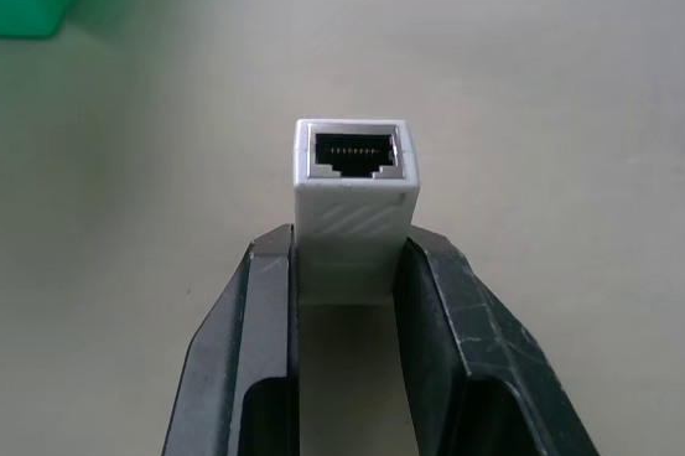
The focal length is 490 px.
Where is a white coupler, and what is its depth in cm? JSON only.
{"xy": [352, 182], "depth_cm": 7.9}
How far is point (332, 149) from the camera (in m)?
0.085
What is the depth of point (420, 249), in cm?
8.2
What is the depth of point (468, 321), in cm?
6.6
